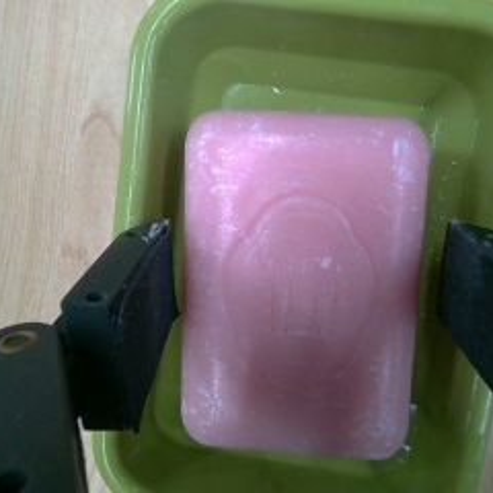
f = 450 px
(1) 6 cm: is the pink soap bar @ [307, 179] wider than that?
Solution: Nope
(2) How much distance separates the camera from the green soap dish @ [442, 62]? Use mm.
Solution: 99 mm
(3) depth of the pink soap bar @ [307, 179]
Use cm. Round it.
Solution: 8 cm
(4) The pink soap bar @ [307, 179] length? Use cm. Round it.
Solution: 6 cm
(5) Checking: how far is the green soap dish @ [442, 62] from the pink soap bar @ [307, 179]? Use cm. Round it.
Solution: 5 cm
